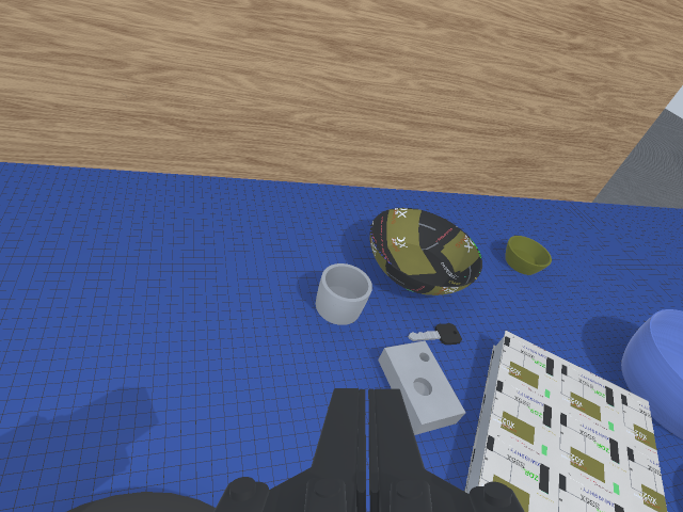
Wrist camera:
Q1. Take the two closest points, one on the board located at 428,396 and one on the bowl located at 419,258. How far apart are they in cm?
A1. 5.1 cm

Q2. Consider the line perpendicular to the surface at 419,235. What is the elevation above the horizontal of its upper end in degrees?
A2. 41 deg

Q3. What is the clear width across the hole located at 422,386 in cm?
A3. 1.6 cm

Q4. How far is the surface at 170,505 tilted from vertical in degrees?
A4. 75 deg

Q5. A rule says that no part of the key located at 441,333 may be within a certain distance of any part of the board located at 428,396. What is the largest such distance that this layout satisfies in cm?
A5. 1.2 cm

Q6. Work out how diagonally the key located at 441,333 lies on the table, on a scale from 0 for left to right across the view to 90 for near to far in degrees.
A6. 15 deg

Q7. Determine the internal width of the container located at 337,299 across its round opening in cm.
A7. 3.9 cm

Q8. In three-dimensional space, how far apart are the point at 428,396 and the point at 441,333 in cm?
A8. 8.6 cm

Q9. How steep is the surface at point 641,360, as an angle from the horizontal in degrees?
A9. 85 deg

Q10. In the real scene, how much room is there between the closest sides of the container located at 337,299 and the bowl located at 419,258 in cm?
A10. 2.5 cm

